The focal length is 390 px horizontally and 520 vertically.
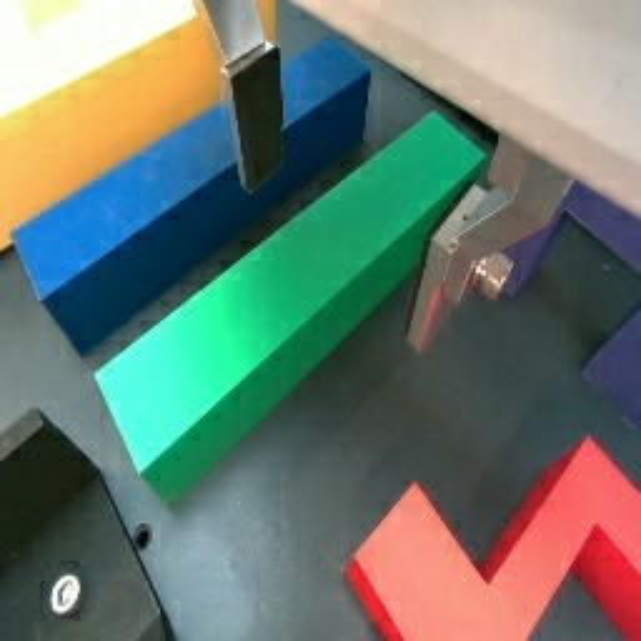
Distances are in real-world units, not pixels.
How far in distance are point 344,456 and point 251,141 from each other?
0.368ft

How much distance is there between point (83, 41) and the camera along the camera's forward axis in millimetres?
208

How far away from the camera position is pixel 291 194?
24.1 centimetres

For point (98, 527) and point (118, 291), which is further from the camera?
point (118, 291)

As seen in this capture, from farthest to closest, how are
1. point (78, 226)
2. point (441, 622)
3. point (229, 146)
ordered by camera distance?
point (229, 146) > point (78, 226) > point (441, 622)

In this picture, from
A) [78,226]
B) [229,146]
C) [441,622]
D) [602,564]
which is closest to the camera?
[441,622]

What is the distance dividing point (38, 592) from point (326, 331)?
0.134 meters

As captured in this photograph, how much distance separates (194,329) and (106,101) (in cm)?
12.7

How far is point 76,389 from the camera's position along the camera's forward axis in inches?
7.20

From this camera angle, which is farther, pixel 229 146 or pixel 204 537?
pixel 229 146

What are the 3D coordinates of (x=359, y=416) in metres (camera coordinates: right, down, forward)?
(0.021, 0.034, 0.182)

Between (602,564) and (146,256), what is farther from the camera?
(146,256)

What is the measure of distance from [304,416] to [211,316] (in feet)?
0.182

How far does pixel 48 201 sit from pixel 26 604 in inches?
6.09

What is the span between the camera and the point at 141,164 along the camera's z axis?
0.194 m

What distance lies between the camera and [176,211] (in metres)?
0.186

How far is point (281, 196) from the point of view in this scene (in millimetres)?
237

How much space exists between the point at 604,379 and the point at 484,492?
0.249 ft

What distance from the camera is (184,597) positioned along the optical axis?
149 mm

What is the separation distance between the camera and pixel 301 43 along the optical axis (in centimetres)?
31.2

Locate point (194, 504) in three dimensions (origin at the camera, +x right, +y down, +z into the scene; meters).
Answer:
(-0.050, 0.058, 0.163)

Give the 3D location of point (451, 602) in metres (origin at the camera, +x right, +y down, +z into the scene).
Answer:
(0.044, 0.068, 0.124)

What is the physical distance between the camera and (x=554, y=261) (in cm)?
22.5
